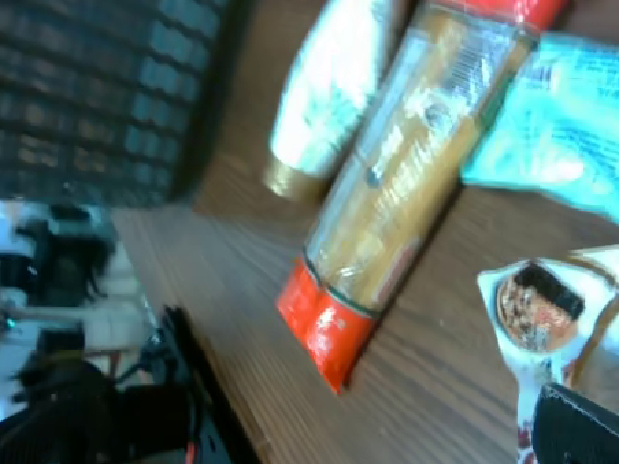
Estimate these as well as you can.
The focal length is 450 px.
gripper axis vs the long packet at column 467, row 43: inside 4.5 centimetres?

No

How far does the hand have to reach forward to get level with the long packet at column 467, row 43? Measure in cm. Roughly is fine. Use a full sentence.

In the pointing direction, the distance still to close between the jaws and the long packet at column 467, row 43 is 20 centimetres.

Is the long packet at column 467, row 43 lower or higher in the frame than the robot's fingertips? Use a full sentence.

In the frame, the long packet at column 467, row 43 appears higher than the robot's fingertips.

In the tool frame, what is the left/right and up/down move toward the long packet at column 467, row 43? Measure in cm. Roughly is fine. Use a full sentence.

The gripper should go 8 centimetres to the right and 7 centimetres up.

